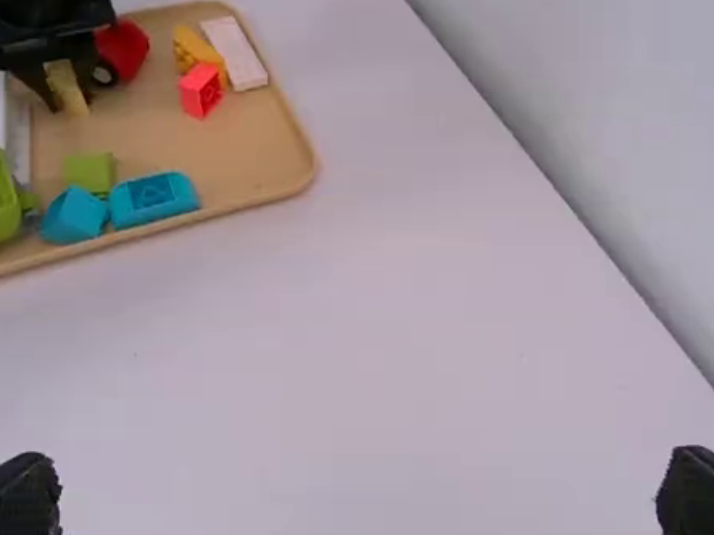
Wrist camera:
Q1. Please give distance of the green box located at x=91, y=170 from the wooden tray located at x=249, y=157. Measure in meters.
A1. About 0.121m.

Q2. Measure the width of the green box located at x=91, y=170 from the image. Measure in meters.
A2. About 0.035m.

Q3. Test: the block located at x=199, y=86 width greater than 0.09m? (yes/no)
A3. No.

